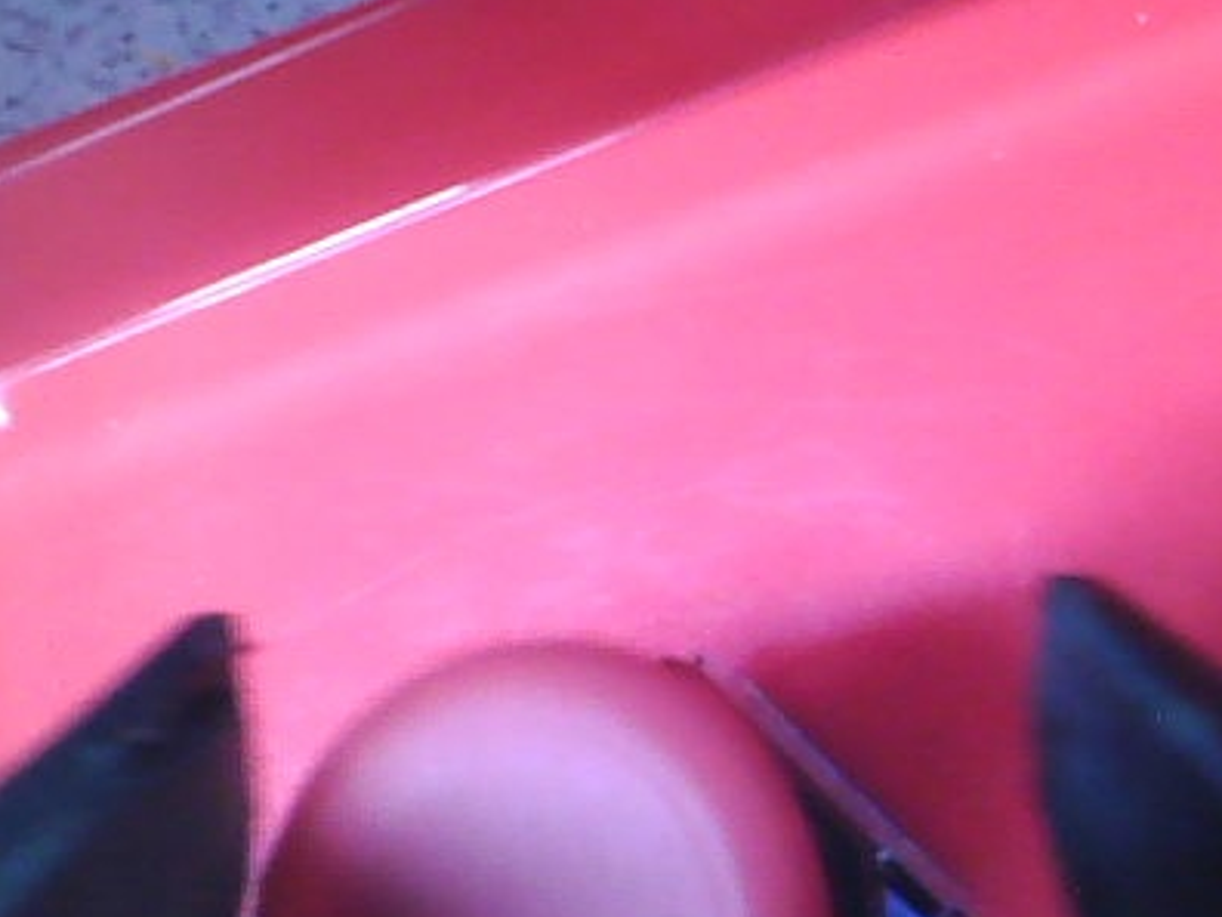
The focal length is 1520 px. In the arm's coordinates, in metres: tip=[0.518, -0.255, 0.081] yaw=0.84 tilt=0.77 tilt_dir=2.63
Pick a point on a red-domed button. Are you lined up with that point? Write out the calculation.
Red-domed button: at (541, 878)
Where the gripper would land if lowered vertically: (664, 715)
Offset right in the image ≈ -0.004 m
Offset up in the image ≈ -0.013 m
Image right, in the arm's axes = (cos(yaw), sin(yaw)) = (cos(0.84), sin(0.84)) = (0.667, 0.745)
Image up, in the arm's axes = (-sin(yaw), cos(yaw)) = (-0.745, 0.667)
Move = offset right × image right + offset up × image up = -0.004 × (0.667, 0.745) + (-0.013) × (-0.745, 0.667) = (0.007, -0.012) m
Goal = tip + move = (0.518, -0.255) + (0.007, -0.012) = (0.525, -0.267) m
Distance to move = √(0.007² + (-0.012)²) = 0.014 m
Lined up (within 0.02 m)? 0.014 < 0.02, so yes
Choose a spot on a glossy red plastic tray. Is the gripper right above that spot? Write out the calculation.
Glossy red plastic tray: at (729, 211)
Where the gripper would land if lowered vertically: (664, 715)
Offset right in the image ≈ -0.001 m
Offset up in the image ≈ 0.067 m
Image right, in the arm's axes = (cos(yaw), sin(yaw)) = (cos(0.84), sin(0.84)) = (0.667, 0.745)
Image up, in the arm's axes = (-sin(yaw), cos(yaw)) = (-0.745, 0.667)
Move = offset right × image right + offset up × image up = -0.001 × (0.667, 0.745) + 0.067 × (-0.745, 0.667) = (-0.051, 0.044) m
Goal = tip + move = (0.518, -0.255) + (-0.051, 0.044) = (0.467, -0.211) m
Distance to move = √((-0.051)² + 0.044²) = 0.067 m
Lined up (within 0.02 m)? 0.067 ≥ 0.02, so no
